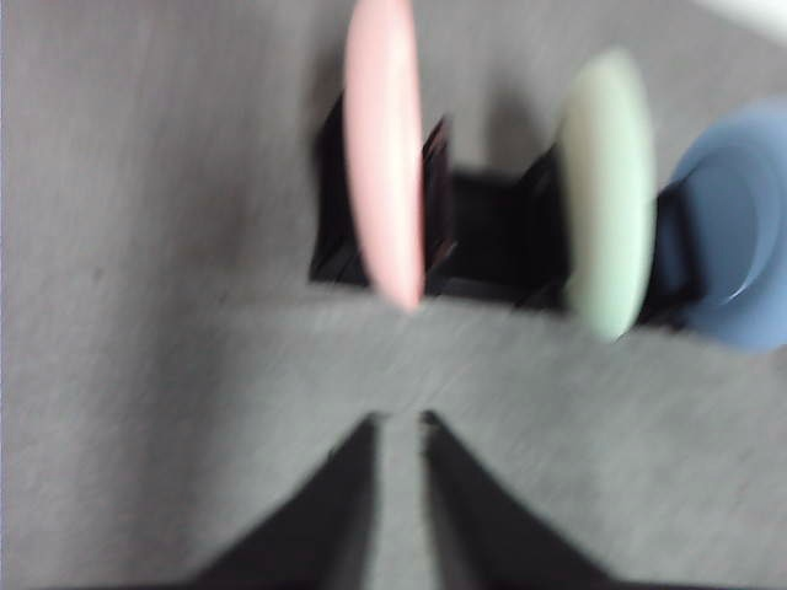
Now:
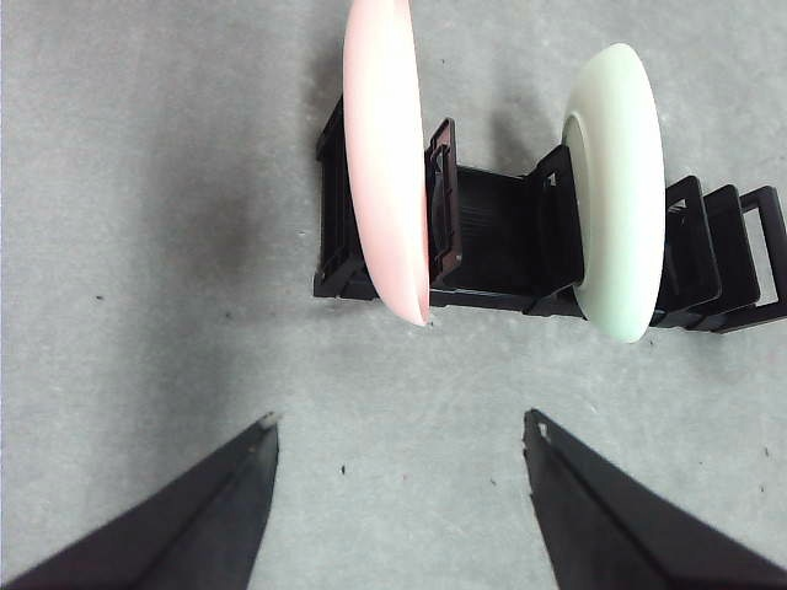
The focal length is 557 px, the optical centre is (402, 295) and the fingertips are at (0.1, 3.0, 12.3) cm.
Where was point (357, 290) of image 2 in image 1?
[352, 277]
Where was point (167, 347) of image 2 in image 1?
[163, 323]
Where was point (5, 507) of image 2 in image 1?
out of view
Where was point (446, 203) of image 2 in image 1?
[442, 197]
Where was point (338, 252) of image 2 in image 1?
[334, 239]
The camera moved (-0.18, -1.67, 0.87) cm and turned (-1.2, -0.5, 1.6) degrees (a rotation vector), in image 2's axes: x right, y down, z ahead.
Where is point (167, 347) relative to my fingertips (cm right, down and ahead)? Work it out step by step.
Same point in image 1: (163, 323)
Lens distortion: small
With the camera's turn undone = (163, 323) rotated by (1.2, 0.5, -1.6) degrees = (170, 318)
Disparity in y = 318 − 347 = -29 px
Pixels from centre = 318 − 295 = 23 px
Depth = (focal length × move down − pixels from centre × move ahead) / disparity = (557 × (-1.67) − 23 × 0.87) / (-29) = (-930.19 − 20.01) / (-29) = -950.2 / (-29) = 32.8 cm
Right of the camera ≈ -13.7 cm
Down from the camera ≈ 3.0 cm
From the fingertips = (right, down, depth) − fingertips = (-13.7, 3.0, 32.8) − (0.1, 3.0, 12.3) = (-13.8, 0.0, 20.5) cm
Would closing now pinch that exact spot? no
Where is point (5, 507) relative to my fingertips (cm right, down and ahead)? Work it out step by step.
Same point in image 1: out of view, so can't triangulate
Estimated depth ≈ 28.2 cm
Right of the camera = (x − centre x) × depth / focal length = (5 − 402) × 28.2 / 557 = -20.1 cm
Down from the camera = (y − centre y) × depth / focal length = (507 − 295) × 28.2 / 557 = 10.7 cm
From the fingertips = (right, down, depth) − fingertips = (-20.1, 10.7, 28.2) − (0.1, 3.0, 12.3) = (-20.2, 7.7, 15.9) cm
Would closing now pinch that exact spot? no
